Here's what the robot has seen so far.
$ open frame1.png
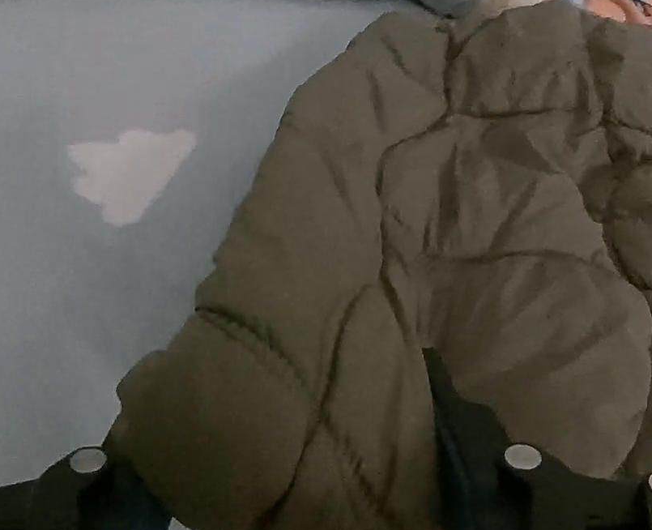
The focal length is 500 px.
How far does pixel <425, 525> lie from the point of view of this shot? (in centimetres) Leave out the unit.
8.7
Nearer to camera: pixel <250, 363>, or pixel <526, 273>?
pixel <250, 363>
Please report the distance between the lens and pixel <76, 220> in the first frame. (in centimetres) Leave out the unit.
24.0
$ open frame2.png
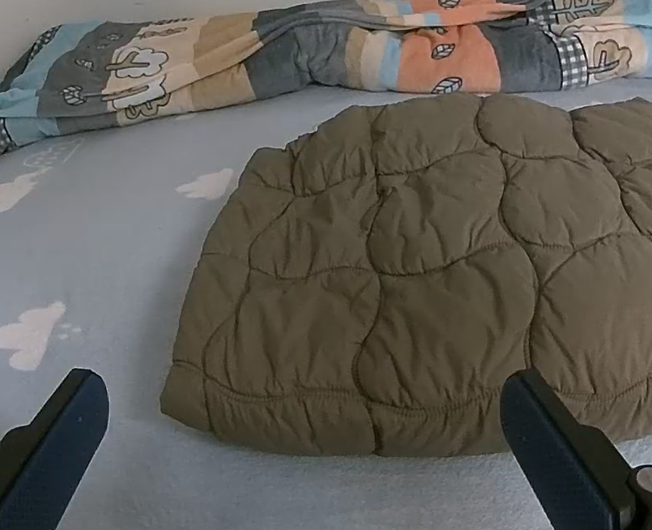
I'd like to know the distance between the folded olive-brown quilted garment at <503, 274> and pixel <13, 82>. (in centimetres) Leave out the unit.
102.3
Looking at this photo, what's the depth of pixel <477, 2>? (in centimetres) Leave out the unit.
84.8
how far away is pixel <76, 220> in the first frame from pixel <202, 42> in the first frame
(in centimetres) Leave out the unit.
20.9
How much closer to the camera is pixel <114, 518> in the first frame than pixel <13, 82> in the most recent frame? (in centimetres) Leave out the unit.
78.1
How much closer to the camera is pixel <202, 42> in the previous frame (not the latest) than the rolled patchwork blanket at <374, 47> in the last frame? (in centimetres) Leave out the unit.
42.1
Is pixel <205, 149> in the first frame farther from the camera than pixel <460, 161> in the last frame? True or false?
false
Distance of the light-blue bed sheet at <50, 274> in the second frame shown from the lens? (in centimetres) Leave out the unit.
52.5
